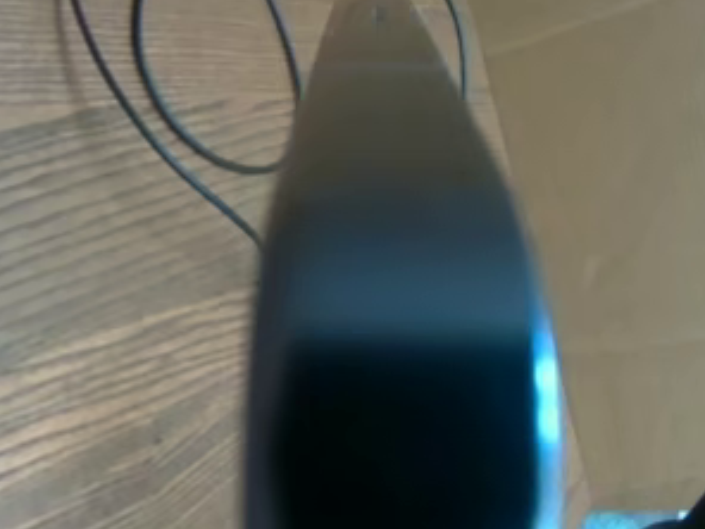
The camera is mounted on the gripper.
- I need to know which of point x=215, y=437 and point x=696, y=117 is farther from the camera.
= point x=696, y=117
- How far does point x=122, y=456 lie from the point of view of this shot? (in cm) Digits only.
= 41
- Now determine: point x=563, y=67 or point x=303, y=65, which is farther from the camera?
= point x=563, y=67
- Is point x=270, y=137 nearer the camera than point x=34, y=375, or is it the reverse?
= point x=34, y=375
